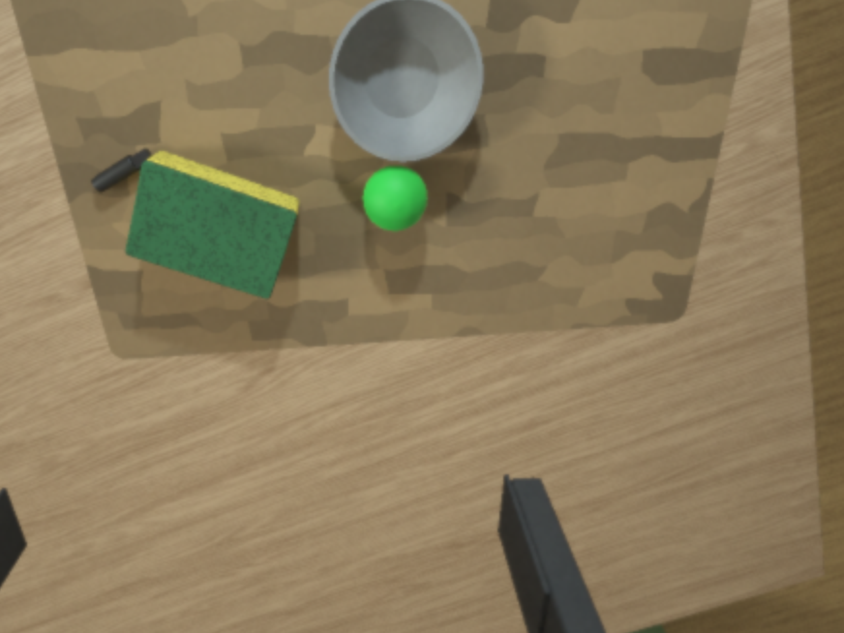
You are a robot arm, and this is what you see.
Shift the hand to face the bowl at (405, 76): how much over and up or down? Answer in a sentence. The in-plane displacement between the gripper axis and the bowl amounts to 5.4 centimeters right and 5.9 centimeters up.
Shift the hand to face the plug: how much over and up or down? Answer in a sentence. The in-plane displacement between the gripper axis and the plug amounts to 13.3 centimeters left and 0.3 centimeters up.
Shift the hand to face pixel (364, 55): how much over and up or down? Answer in a sentence. The in-plane displacement between the gripper axis and pixel (364, 55) amounts to 2.8 centimeters right and 7.1 centimeters up.
Shift the hand to face pixel (157, 90): how much over and up or down? Answer in a sentence. The in-plane displacement between the gripper axis and pixel (157, 90) amounts to 10.5 centimeters left and 5.1 centimeters up.
Shift the hand to face pixel (59, 51): how much over and up or down? Answer in a sentence. The in-plane displacement between the gripper axis and pixel (59, 51) amounts to 16.1 centimeters left and 7.4 centimeters up.
Is the sponge located on the left relative to the gripper in this image? (Y/N) Y
